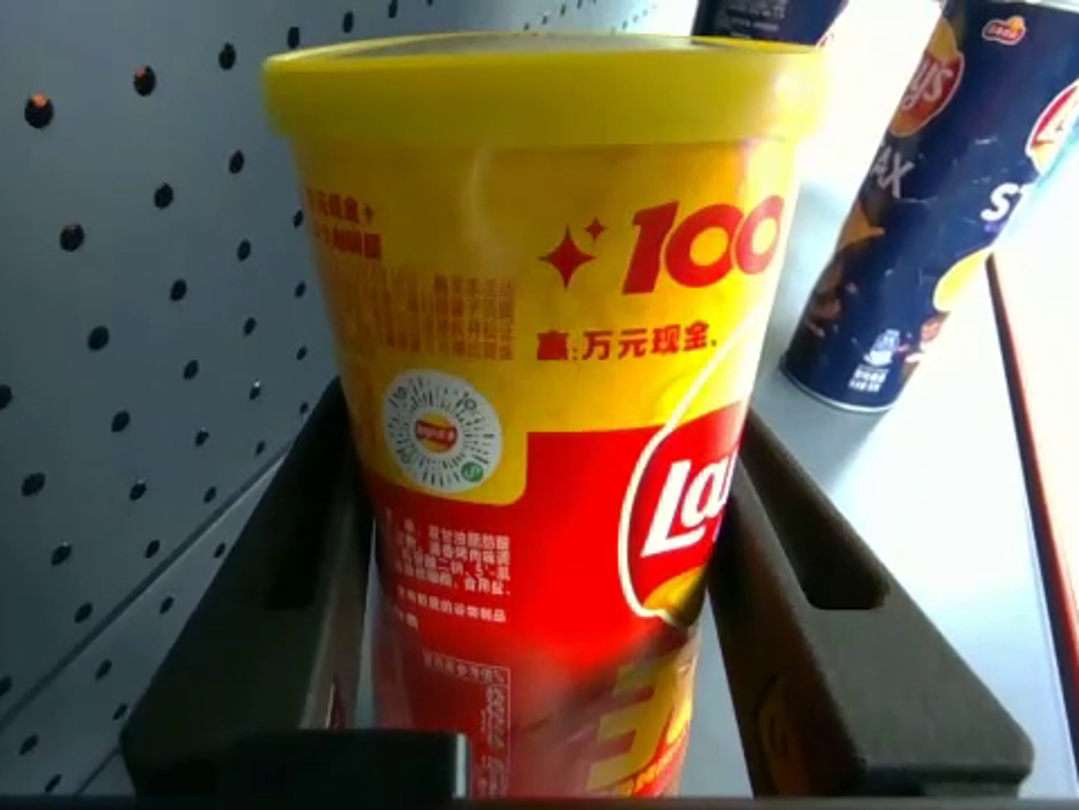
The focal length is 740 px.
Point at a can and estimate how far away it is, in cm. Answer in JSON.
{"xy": [1017, 55], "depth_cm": 29.2}
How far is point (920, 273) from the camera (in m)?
0.349
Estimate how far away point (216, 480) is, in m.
0.255
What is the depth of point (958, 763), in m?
0.062
